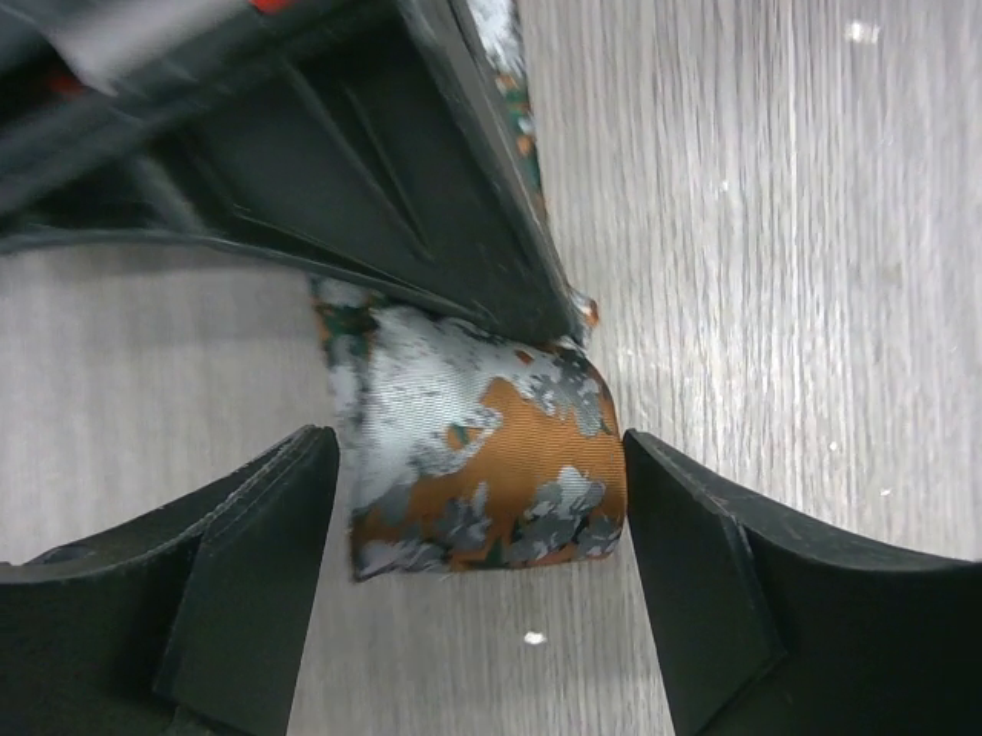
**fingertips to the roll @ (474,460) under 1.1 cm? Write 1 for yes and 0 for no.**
0

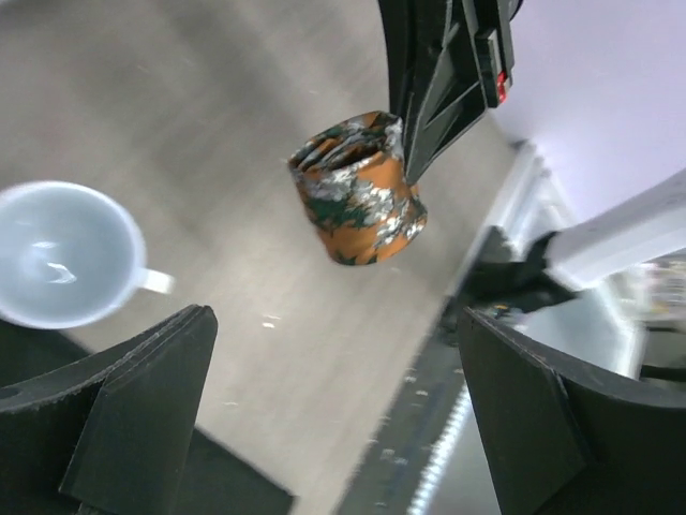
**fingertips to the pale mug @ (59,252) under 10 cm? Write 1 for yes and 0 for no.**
0

